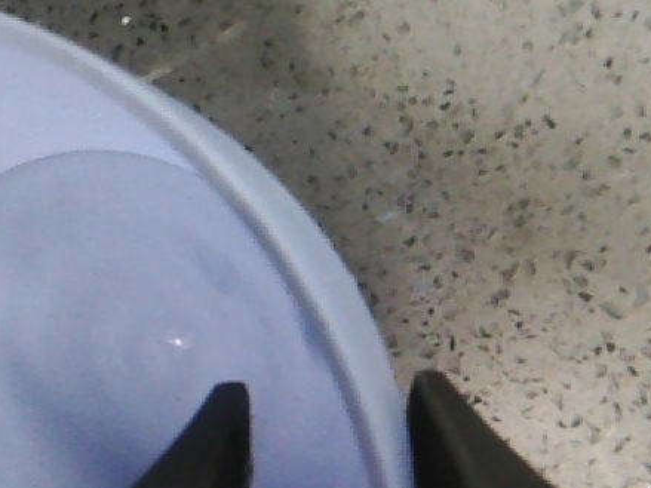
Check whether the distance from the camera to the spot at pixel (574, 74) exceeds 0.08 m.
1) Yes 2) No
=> 1
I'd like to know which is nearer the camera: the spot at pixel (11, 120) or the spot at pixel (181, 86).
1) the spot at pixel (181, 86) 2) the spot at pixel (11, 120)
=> 2
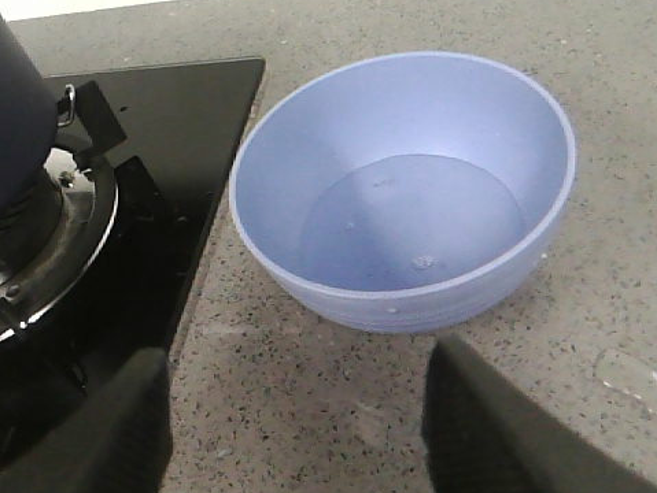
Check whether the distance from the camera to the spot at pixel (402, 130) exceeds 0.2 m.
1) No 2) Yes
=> 2
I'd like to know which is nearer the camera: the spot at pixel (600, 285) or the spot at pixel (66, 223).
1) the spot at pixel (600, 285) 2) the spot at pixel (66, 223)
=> 1
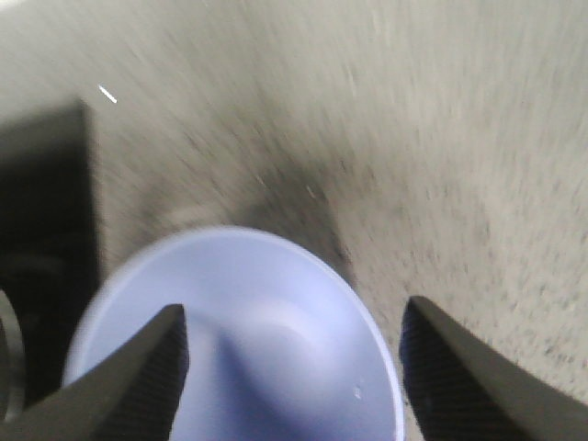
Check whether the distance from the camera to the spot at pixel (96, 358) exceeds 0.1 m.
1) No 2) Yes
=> 2
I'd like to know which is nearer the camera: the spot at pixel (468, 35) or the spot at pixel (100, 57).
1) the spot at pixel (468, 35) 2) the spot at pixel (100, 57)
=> 1
